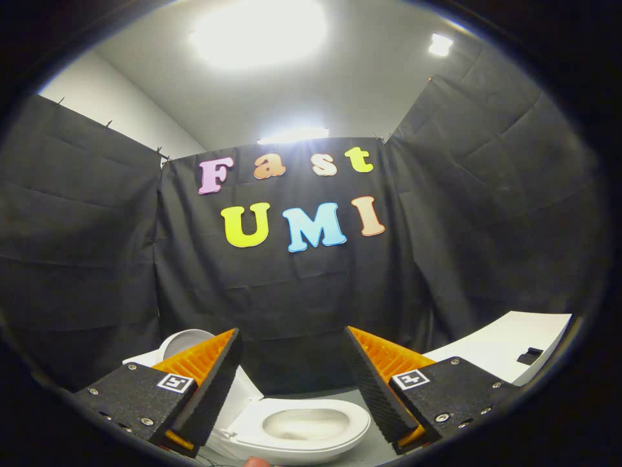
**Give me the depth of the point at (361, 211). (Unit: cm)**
136 centimetres

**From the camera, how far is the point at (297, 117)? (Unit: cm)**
286 centimetres

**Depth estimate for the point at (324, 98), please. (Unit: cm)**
249 centimetres

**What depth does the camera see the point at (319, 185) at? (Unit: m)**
1.45 metres

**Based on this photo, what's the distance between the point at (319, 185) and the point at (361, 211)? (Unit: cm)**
35 centimetres

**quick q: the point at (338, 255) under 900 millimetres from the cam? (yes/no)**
No

